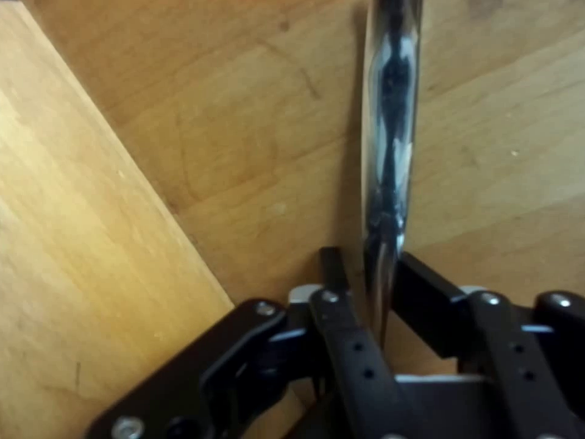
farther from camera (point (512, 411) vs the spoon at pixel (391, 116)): The spoon at pixel (391, 116).
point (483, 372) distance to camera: 0.092 m.
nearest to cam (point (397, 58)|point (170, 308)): Point (397, 58).
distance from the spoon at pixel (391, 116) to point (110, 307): 0.097 m.
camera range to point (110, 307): 0.129 m.
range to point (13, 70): 0.128 m.
